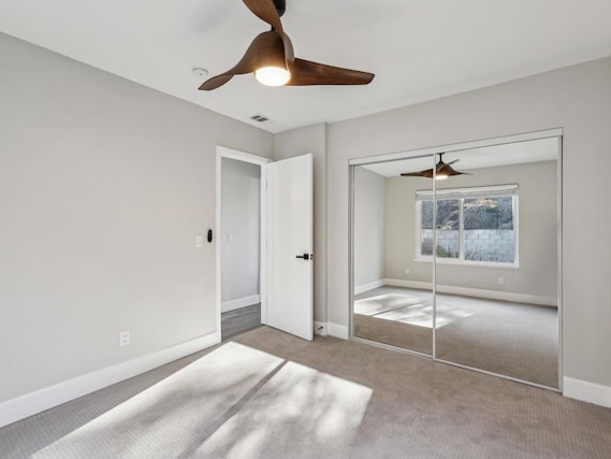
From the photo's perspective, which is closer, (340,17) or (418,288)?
(340,17)

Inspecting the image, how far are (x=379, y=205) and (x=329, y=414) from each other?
229 cm

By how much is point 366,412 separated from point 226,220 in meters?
3.56

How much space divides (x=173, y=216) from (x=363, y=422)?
2.41 metres

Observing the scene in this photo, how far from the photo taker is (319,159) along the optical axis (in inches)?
151

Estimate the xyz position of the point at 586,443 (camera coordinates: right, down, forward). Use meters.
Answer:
(1.70, 1.29, 1.93)

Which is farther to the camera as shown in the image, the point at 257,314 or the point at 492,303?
the point at 257,314

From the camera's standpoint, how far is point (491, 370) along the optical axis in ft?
9.55

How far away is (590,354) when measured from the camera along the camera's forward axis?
94.7 inches

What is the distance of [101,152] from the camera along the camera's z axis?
254 cm

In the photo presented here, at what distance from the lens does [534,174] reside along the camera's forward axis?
2743 mm

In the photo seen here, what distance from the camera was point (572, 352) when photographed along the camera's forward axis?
2.47 metres

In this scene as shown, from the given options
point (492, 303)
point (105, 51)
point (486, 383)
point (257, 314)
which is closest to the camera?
point (105, 51)

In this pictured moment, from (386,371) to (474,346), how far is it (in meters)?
1.09

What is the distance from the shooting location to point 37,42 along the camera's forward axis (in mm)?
2153

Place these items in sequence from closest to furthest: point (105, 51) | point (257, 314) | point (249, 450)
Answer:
1. point (249, 450)
2. point (105, 51)
3. point (257, 314)

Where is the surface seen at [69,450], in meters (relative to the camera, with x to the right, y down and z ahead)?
(-1.37, 1.29, 1.79)

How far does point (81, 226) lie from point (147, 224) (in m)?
0.54

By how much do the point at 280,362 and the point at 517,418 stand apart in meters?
1.89

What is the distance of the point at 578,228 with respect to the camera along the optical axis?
2.45 meters

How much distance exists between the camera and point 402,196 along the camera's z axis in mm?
3534

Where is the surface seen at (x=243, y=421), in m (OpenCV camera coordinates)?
(-0.42, 1.29, 2.09)
